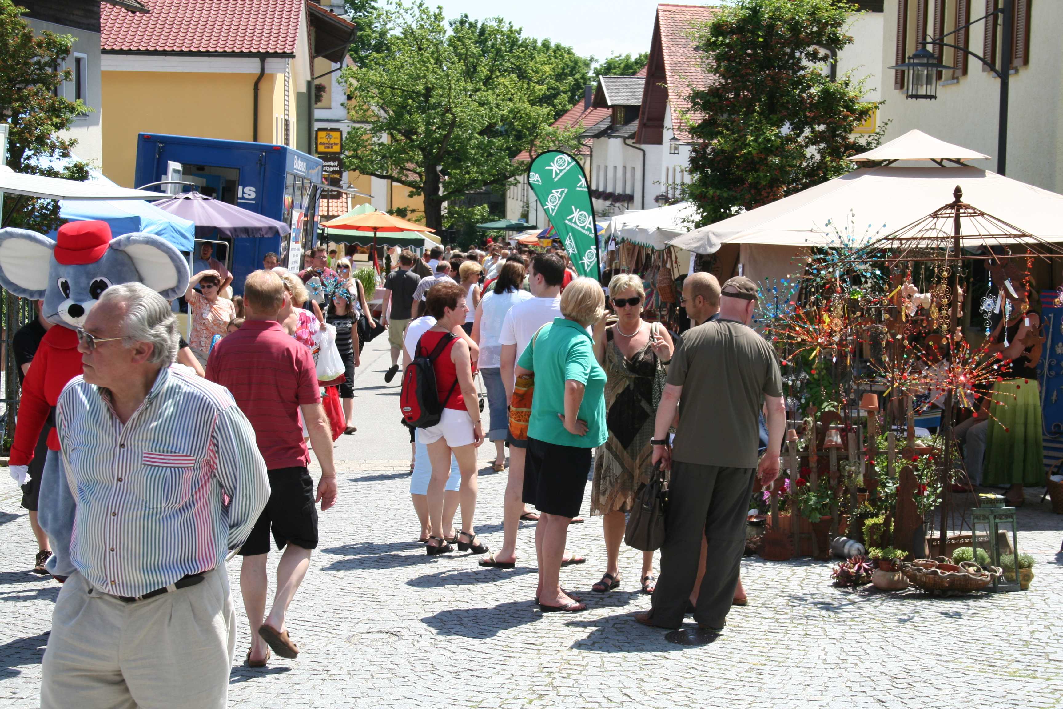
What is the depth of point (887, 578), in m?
6.25
